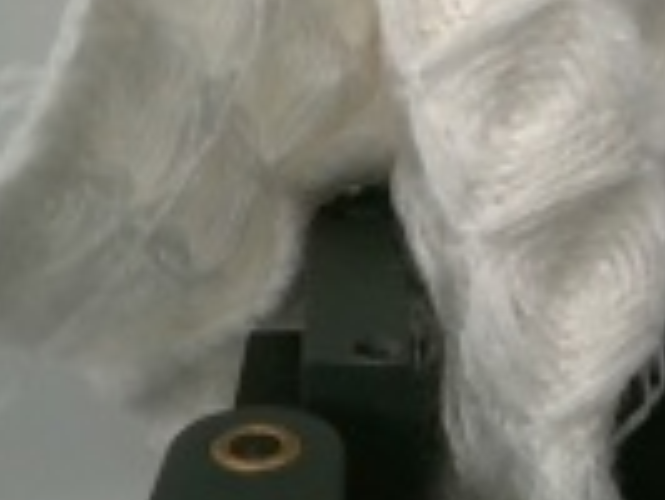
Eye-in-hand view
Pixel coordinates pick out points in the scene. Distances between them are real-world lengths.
**How long would a straight line from the point at 612,317 to the point at 182,207 be? Reply in plain English.**
Looks like 44 mm.

**Am I right that the point at 182,207 is closer to the camera than the point at 492,207, or not?**
No

**Need depth of the point at 492,407 from the camera. Reply in plain English.**
About 78 mm.

**Is the point at 107,157 or is the point at 612,317 the farther one from the camera? Reply in plain English.**
That would be the point at 107,157.

**Depth to the point at 442,462, please. Reply in plain English.**
Maybe 84 mm.

**Is the point at 422,322 less than 200 mm from the camera?**
Yes

